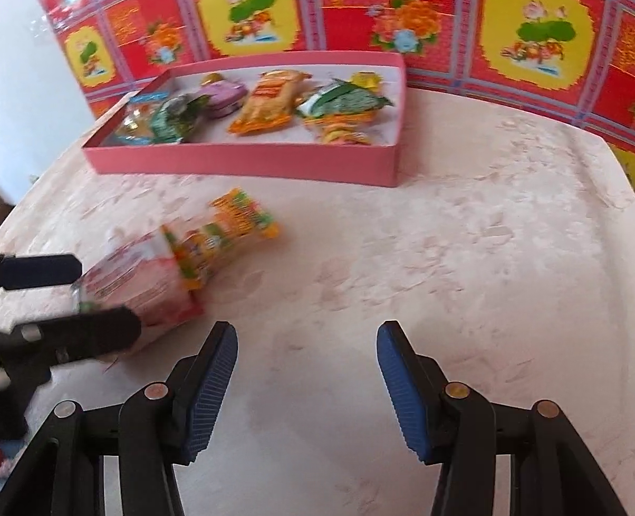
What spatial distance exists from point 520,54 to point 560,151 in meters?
0.10

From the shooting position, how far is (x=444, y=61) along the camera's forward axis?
0.832 feet

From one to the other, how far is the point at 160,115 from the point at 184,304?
180mm

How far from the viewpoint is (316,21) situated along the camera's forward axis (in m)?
0.26

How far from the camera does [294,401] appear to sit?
0.13 m

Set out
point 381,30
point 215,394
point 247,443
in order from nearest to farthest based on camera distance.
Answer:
1. point 215,394
2. point 247,443
3. point 381,30

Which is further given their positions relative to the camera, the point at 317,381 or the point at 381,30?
the point at 381,30

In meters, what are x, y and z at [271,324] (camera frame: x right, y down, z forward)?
(-0.022, 0.032, 0.155)

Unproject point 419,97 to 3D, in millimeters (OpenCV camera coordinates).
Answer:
(98, -151, 269)

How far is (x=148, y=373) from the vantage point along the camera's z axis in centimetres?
14.3

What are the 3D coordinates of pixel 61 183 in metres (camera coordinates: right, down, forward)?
(-0.270, -0.076, 0.257)

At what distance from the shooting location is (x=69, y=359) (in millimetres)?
80

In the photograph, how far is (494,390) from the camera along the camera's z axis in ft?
0.40

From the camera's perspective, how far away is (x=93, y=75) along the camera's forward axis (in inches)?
14.18

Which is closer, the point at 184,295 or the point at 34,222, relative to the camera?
the point at 184,295

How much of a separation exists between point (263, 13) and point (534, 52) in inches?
10.66

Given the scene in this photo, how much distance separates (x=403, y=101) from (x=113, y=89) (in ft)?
1.45

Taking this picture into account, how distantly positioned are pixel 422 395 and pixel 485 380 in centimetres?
7.2

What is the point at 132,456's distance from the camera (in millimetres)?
51

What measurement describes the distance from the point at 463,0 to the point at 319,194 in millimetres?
223

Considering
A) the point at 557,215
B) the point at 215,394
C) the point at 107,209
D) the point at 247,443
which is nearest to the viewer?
the point at 215,394

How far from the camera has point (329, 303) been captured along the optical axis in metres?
0.16

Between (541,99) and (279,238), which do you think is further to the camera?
(541,99)
